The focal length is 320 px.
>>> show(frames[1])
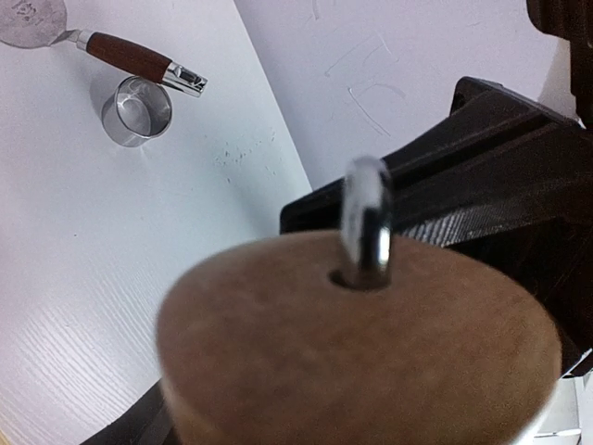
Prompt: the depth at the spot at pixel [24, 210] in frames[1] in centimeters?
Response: 17.9

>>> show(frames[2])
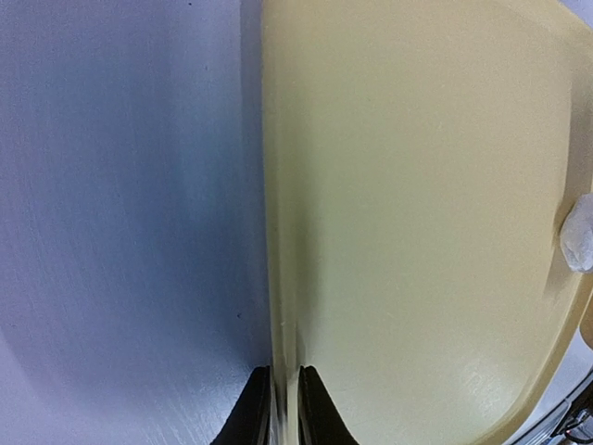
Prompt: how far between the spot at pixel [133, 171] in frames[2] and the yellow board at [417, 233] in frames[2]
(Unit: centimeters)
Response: 8.2

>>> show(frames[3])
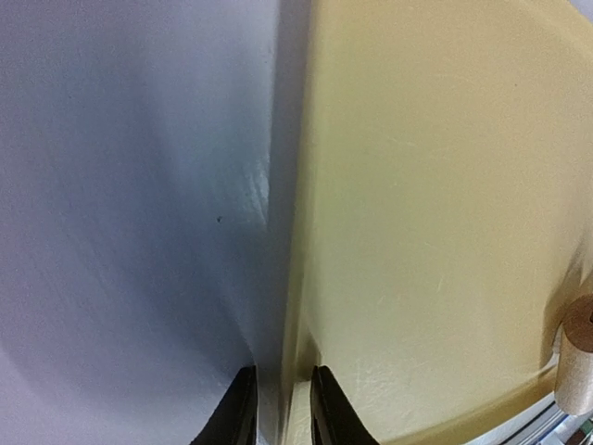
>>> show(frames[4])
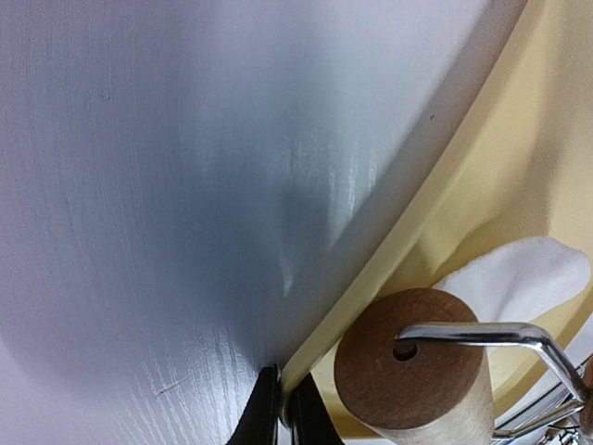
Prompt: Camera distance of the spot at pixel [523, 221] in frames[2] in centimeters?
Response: 10.8

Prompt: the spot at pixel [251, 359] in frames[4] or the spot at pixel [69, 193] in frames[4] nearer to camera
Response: spot at pixel [69, 193] in frames[4]

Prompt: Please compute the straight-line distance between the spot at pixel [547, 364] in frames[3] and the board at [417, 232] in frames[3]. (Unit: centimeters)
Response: 20.4

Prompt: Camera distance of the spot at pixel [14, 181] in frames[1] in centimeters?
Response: 17.3

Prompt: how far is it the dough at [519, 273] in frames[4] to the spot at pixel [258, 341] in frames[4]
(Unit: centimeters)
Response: 9.8

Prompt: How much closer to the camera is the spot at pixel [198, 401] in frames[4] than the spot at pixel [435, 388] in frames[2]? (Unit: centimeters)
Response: 2.6

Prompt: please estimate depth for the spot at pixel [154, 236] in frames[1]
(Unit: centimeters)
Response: 27.8

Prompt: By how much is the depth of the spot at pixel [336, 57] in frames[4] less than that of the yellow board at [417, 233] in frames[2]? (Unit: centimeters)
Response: 3.0

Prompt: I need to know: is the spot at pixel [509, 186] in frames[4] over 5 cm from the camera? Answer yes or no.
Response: yes

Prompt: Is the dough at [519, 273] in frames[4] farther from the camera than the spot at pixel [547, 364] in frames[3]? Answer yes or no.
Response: no

